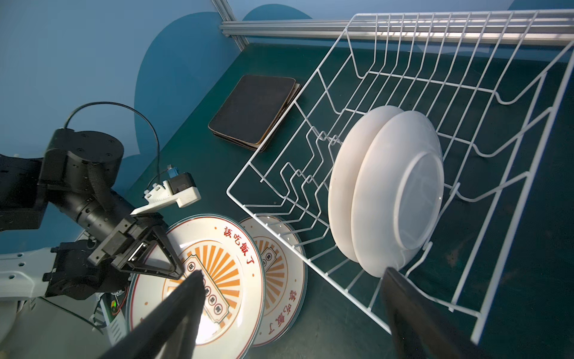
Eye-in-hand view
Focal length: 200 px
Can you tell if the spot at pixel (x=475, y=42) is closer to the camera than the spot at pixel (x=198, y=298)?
no
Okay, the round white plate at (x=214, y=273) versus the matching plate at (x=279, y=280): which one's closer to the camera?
the round white plate
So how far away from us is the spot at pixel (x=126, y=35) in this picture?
58.0 centimetres
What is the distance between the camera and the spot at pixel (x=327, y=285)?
32.7 centimetres
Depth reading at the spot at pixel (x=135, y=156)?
68.6 centimetres
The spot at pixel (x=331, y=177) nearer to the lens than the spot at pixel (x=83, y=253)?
yes
